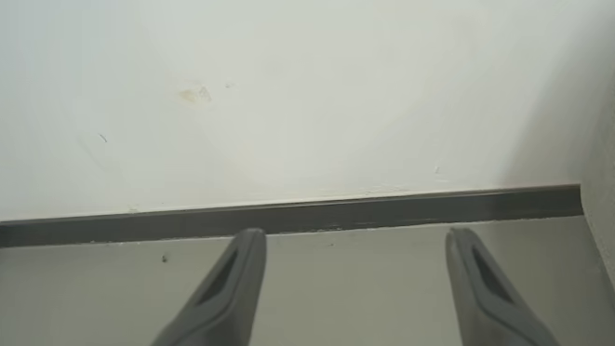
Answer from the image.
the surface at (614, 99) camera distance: 13 inches.
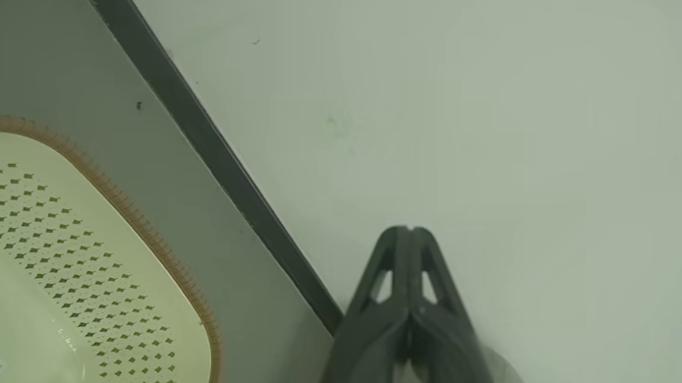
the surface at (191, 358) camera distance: 18 inches.
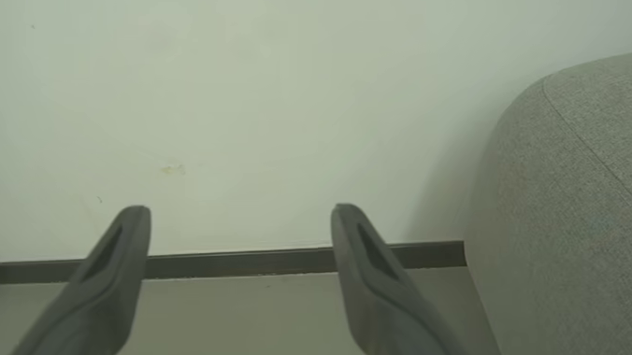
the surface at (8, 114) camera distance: 22 inches.
